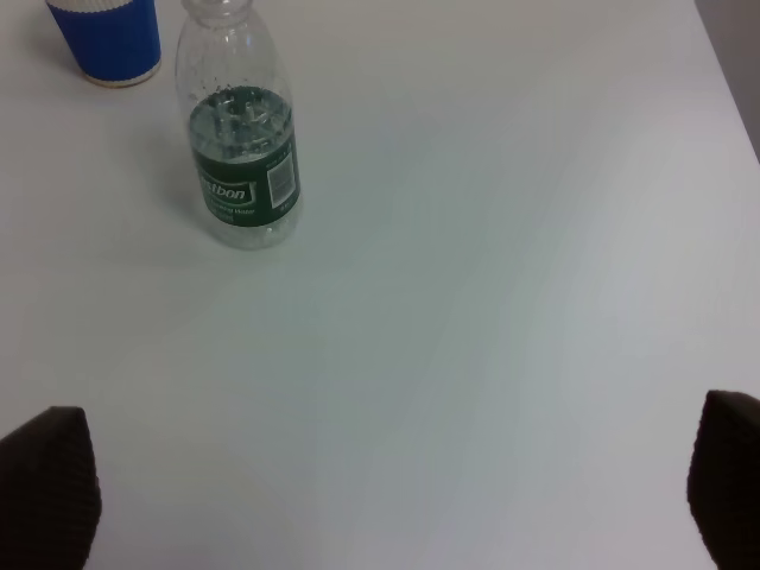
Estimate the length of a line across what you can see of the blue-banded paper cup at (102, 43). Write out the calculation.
True span ≈ 6.3 cm
Edge pixels: (67, 43), (159, 43)
Span in pixels = 159 - 67 = 92 px
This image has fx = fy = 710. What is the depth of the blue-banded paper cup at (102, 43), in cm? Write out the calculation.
Distance from the camera = focal length * true span / span in pixels = 710 * 6.3 / 92 = 48.6 cm
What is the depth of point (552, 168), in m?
0.50
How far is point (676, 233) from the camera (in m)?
0.47
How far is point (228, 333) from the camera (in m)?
0.41
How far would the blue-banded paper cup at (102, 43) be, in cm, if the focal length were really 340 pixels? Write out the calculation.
Distance from the camera = focal length * true span / span in pixels = 340 * 6.3 / 92 = 23.3 cm
